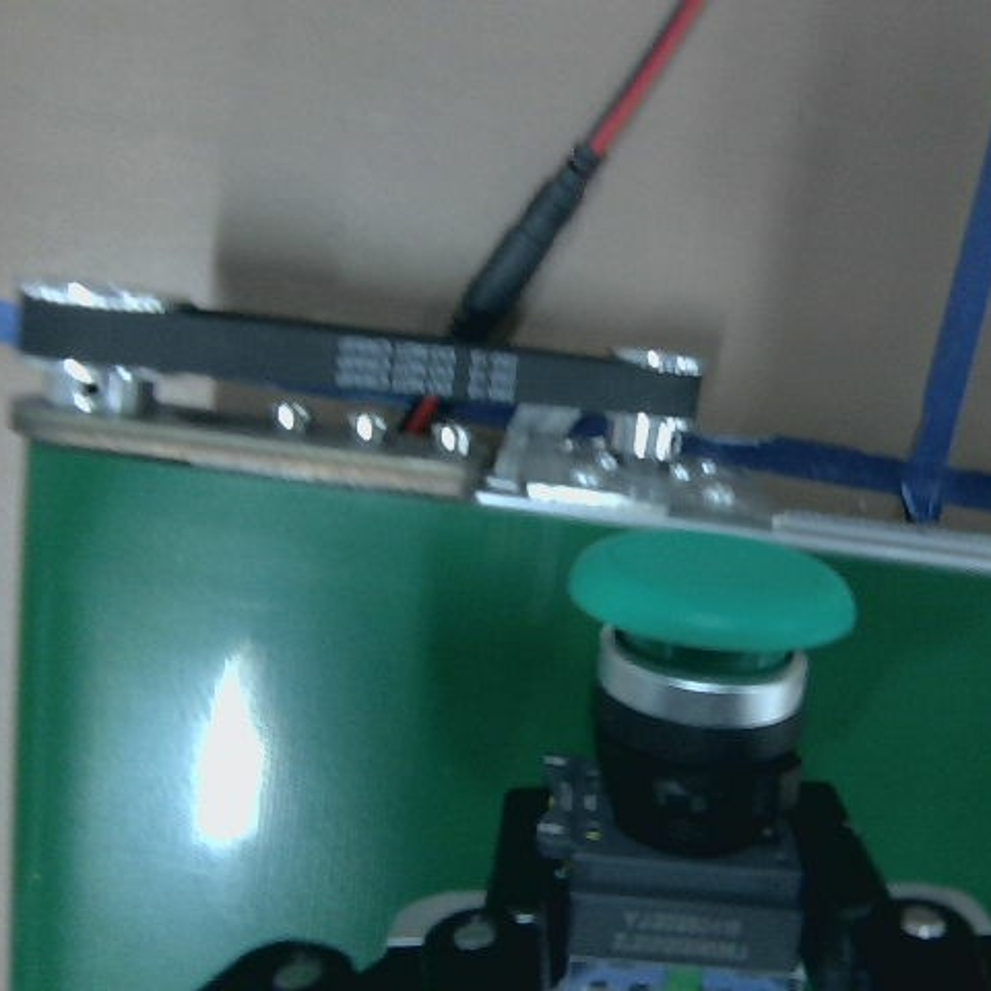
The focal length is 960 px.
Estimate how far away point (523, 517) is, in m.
0.168
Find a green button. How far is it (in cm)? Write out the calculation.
Pixel: (672, 587)
Edges: (570, 579), (854, 605)
Apparent span = √((854 - 570)² + (605 - 579)²) = 285 px
Physical span ≈ 4.2 cm
Depth = focal length · physical span / apparent span = 960 · 4.2 / 285 = 14.1 cm
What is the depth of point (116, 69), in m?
0.215
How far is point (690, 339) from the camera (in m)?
0.233
